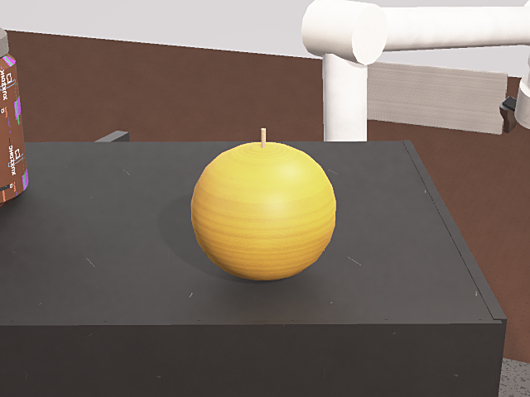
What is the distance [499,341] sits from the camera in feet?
1.430

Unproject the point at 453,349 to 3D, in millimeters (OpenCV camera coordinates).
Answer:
(95, 76, 437)

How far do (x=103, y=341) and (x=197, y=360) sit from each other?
4.8 centimetres

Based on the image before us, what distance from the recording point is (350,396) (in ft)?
1.466

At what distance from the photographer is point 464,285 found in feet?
1.541

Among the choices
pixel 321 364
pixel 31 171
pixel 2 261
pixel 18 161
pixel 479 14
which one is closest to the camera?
pixel 321 364

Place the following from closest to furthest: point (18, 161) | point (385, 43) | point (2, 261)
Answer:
1. point (2, 261)
2. point (18, 161)
3. point (385, 43)

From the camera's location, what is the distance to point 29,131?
404.2cm

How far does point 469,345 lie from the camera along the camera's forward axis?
0.436 metres

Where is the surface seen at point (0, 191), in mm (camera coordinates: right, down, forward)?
(-171, -5, 563)

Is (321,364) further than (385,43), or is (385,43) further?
(385,43)

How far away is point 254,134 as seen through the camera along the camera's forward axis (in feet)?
13.146

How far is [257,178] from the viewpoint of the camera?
439 millimetres

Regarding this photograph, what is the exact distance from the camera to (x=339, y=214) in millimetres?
563

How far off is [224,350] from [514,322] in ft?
6.874

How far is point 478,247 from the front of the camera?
285.0 centimetres

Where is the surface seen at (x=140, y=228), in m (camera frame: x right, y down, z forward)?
(-0.077, 0.019, 0.541)

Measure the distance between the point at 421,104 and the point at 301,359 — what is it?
12.346ft

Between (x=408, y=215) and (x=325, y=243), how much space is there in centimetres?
11.8

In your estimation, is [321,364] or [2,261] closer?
[321,364]

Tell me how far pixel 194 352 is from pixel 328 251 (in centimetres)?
11.3

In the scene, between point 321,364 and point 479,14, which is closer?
point 321,364

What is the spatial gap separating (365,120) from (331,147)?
0.294m
